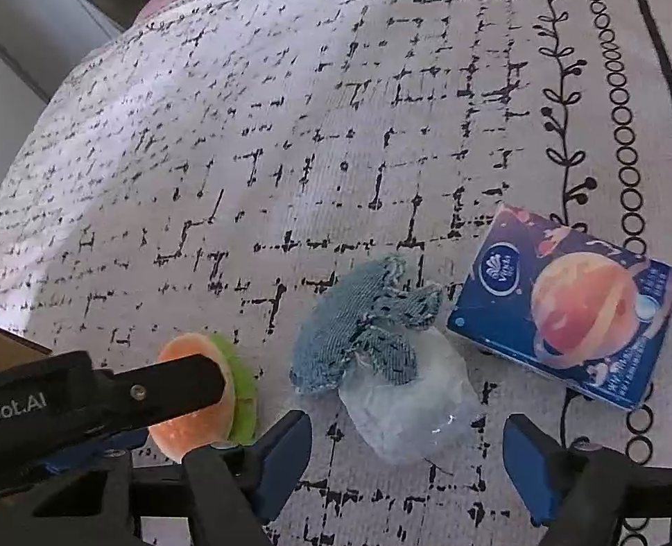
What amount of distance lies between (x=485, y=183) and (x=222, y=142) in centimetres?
18.2

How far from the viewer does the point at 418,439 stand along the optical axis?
6.39 inches

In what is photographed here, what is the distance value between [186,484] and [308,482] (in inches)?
4.56

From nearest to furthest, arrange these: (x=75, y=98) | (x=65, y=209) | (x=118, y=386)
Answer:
1. (x=118, y=386)
2. (x=65, y=209)
3. (x=75, y=98)

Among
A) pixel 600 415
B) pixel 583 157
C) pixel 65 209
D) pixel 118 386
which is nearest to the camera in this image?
pixel 118 386

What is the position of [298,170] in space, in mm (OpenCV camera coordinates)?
(-20, -54, 271)

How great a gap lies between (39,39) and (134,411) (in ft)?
5.448

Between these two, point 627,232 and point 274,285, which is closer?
point 627,232

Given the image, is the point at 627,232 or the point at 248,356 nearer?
the point at 627,232

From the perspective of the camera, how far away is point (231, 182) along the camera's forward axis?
295 millimetres

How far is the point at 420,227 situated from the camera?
220mm

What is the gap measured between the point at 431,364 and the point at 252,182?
167 millimetres

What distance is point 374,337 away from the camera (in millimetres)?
166

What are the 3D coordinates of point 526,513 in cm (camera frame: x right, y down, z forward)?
(6.0, 7.8, 14.7)

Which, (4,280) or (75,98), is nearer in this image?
(4,280)

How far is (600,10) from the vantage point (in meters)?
0.243

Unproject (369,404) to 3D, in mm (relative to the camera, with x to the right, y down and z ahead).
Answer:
(10, 43, 165)

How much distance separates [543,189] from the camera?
200 mm

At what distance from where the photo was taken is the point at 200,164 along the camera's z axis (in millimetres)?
323

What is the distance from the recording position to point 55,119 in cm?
57.8

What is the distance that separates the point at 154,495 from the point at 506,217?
0.143 m

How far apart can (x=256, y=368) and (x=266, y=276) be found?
0.149 feet

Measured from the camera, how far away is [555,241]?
0.165 m
